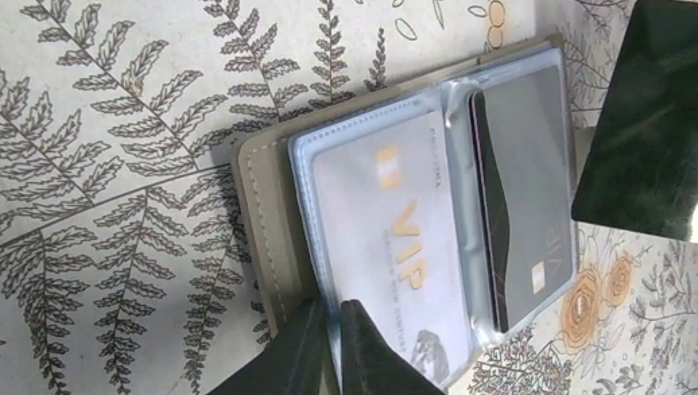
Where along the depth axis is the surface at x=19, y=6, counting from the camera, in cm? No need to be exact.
Around 11 cm.
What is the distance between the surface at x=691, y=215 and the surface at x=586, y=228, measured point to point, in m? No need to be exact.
Roughly 0.05 m.
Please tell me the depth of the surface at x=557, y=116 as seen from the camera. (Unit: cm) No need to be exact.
Close to 22 cm.
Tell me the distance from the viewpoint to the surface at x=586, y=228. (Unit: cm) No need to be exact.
About 27 cm from the camera.
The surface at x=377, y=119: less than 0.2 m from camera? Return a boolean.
true
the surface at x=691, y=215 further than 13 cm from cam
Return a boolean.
true
